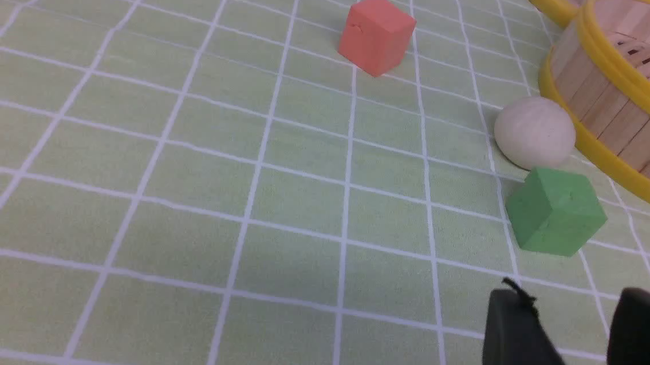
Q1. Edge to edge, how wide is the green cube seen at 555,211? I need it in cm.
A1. 5.6 cm

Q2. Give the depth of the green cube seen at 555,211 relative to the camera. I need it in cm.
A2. 27.4 cm

